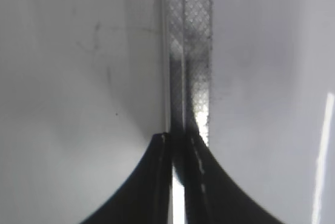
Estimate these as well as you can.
How far away along the pointing direction is the frame strip seen at [188, 32] from the gripper fingertips in mm?
Estimated 7 millimetres.

Work out how far left or right the frame strip seen at [188, 32] is from the claw. Give it in mm.
For the frame strip seen at [188, 32]: 6 millimetres right.

